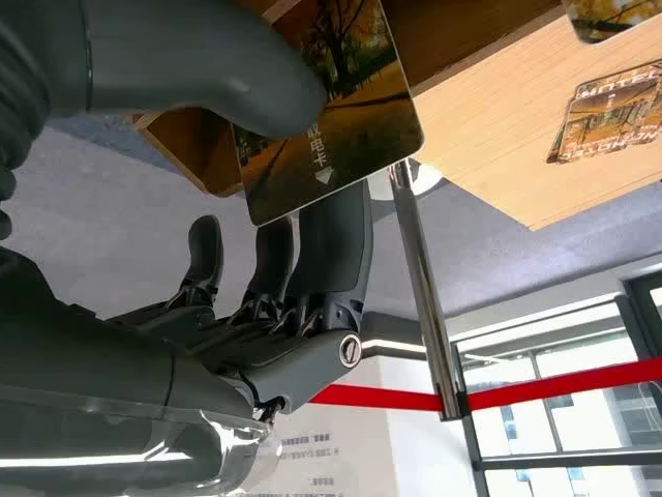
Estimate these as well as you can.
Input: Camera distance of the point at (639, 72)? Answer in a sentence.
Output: It's about 27.9cm away.
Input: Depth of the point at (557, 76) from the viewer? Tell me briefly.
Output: 27.3cm.
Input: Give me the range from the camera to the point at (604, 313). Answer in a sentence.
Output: It's 226.6cm away.
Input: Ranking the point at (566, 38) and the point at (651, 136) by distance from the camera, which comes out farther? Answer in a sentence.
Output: That's the point at (651, 136).
